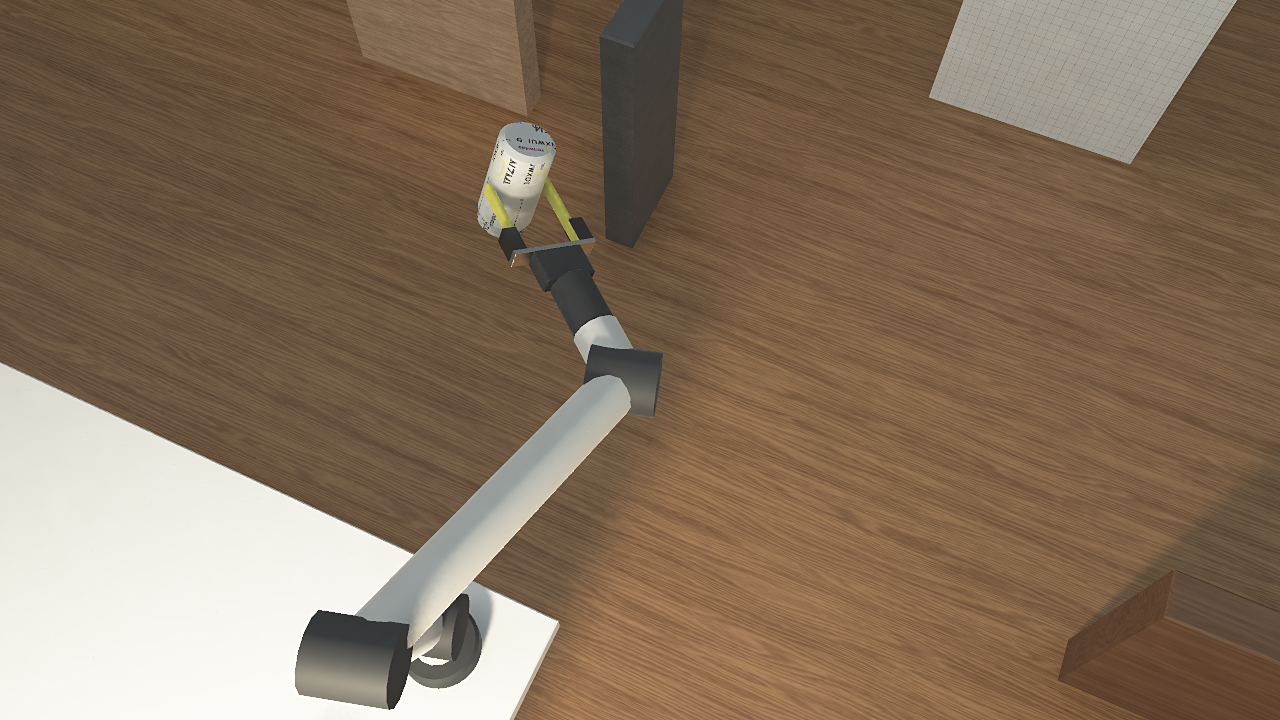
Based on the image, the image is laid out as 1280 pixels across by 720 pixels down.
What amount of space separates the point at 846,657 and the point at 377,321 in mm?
1146

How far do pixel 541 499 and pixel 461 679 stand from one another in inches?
12.26

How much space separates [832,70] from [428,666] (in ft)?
6.072

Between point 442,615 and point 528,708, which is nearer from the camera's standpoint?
point 442,615

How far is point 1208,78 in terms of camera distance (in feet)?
8.351

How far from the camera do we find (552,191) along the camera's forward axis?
1.285 meters

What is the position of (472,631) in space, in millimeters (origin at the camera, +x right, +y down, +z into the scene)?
(-193, 313, 1212)

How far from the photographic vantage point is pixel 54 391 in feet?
4.572

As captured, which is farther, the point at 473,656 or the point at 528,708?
the point at 528,708

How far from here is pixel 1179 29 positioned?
2086 millimetres

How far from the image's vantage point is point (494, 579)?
193.0 cm

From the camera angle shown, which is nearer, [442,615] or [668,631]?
[442,615]

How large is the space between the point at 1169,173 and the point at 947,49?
1.928ft

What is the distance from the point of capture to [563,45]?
2574mm

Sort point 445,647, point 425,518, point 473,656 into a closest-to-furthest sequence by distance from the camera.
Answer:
point 445,647 → point 473,656 → point 425,518

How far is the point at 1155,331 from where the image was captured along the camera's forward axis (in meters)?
2.201

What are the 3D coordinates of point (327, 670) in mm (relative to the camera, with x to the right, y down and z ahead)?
(-257, 256, 865)

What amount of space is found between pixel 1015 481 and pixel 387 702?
149.4cm

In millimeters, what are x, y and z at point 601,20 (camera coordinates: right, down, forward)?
(-96, -846, 2616)

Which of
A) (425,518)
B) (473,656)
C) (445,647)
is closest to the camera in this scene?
(445,647)

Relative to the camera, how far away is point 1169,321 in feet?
7.260

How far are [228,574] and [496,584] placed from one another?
2.318 feet

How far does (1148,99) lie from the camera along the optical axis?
2.248 meters
